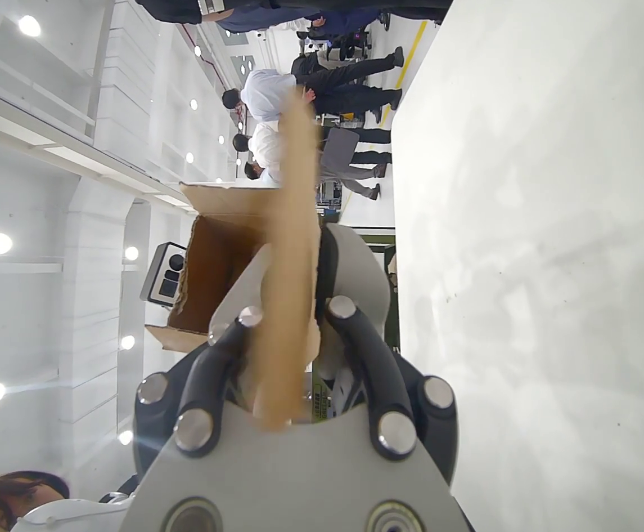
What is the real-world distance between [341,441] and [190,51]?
740.3 centimetres

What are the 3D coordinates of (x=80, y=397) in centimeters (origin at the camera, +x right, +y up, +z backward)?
(-312.4, -172.5, -326.9)

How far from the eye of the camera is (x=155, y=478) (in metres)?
0.052

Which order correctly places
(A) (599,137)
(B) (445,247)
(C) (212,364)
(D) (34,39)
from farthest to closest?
(D) (34,39)
(B) (445,247)
(A) (599,137)
(C) (212,364)

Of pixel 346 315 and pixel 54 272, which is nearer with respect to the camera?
pixel 346 315

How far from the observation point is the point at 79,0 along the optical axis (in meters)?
3.243

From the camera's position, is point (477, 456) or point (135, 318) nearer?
point (477, 456)

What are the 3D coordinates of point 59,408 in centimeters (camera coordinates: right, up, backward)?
(-333.8, -184.2, -315.7)

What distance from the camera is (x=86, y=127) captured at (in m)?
3.561

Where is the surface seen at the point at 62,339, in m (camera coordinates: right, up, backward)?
(-3.469, -0.999, -3.325)

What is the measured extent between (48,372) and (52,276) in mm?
1255

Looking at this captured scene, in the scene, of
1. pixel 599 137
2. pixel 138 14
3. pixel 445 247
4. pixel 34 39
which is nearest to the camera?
pixel 599 137

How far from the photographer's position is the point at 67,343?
130.16 inches

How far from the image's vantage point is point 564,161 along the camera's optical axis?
16.5 cm

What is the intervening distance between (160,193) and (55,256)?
1.735 metres

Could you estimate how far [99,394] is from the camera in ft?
11.568

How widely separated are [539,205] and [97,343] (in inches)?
194.26

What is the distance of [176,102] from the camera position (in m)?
4.809

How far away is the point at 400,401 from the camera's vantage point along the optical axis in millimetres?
67

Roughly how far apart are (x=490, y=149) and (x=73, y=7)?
6.281 meters

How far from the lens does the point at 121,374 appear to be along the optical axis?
12.889 feet

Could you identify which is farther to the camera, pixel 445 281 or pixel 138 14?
pixel 138 14

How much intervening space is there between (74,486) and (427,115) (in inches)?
197.87
